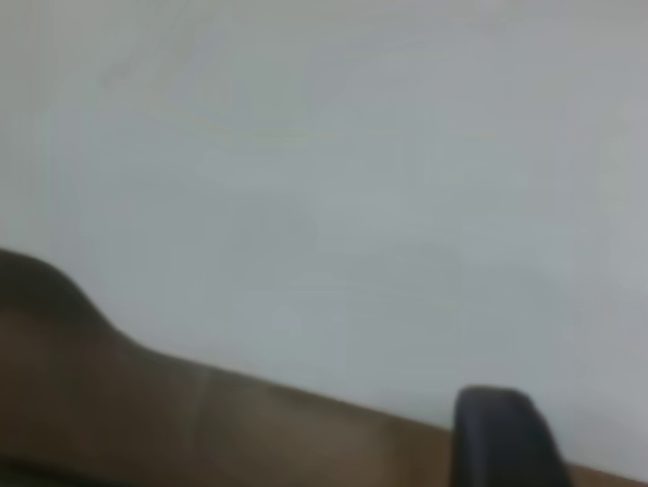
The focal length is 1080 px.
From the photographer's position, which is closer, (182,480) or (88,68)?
(88,68)

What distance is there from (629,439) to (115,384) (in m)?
0.843

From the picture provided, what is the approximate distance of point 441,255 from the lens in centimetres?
44.0

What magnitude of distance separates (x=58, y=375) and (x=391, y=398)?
2.741 ft

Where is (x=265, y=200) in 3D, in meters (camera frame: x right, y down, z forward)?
(-0.024, -0.017, 0.442)

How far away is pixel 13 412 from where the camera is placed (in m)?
1.197

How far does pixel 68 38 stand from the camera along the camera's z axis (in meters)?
0.449

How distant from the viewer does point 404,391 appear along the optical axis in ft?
1.422

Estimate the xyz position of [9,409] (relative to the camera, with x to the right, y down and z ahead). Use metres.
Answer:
(-0.350, 0.186, 1.197)

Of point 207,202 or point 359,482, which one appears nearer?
point 207,202

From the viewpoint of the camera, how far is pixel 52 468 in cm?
119.1

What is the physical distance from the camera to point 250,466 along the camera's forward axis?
119.0 cm

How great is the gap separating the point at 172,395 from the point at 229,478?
0.358 ft

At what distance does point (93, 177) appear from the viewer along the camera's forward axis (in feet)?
1.451

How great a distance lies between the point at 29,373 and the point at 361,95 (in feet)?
2.795

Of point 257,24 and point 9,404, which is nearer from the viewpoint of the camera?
point 257,24

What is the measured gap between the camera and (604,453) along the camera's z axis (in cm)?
43.2

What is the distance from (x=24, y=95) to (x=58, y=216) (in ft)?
0.178

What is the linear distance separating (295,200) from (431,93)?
7.1 cm

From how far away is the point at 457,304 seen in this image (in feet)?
1.437

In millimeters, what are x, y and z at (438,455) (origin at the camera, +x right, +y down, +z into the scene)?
(120, 226, 1189)
